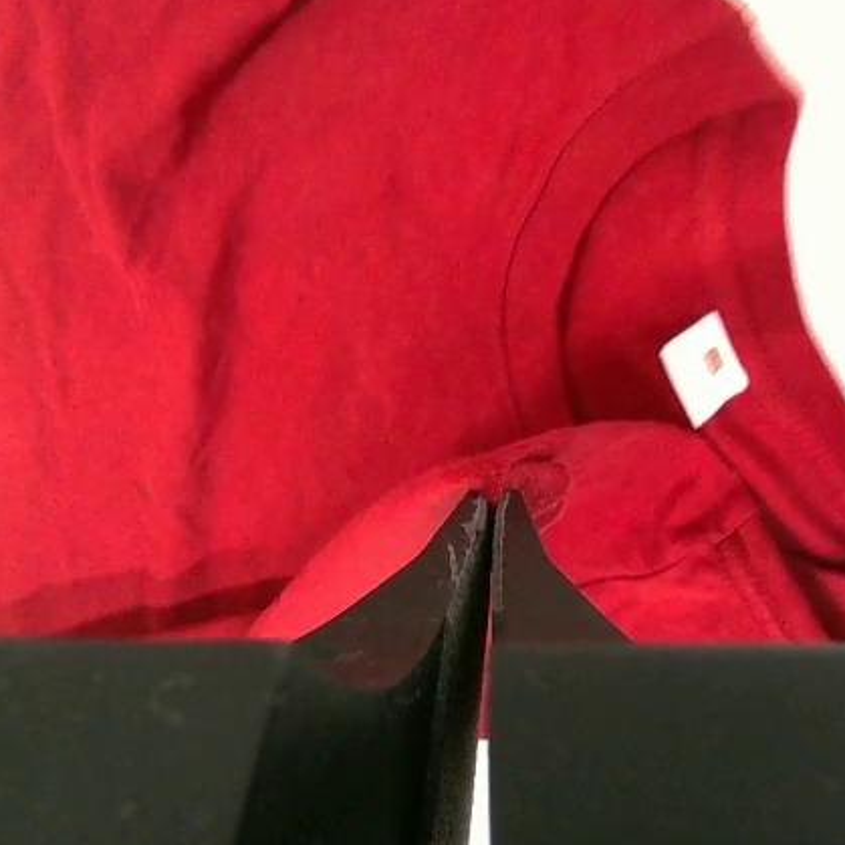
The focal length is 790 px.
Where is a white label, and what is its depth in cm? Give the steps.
Pixel: (706, 376)
Edges: (686, 330), (723, 406)
Size in pixels = sqrt((723 - 686)**2 + (406 - 330)**2) = 85 px
Actual size ~ 2.6 cm
Depth = focal length * actual size / size in pixels = 790 * 2.6 / 85 = 24.2 cm
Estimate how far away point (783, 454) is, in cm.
24.4
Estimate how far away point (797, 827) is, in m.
0.03
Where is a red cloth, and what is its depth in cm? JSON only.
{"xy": [259, 224], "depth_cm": 27.4}
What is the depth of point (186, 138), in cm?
26.9
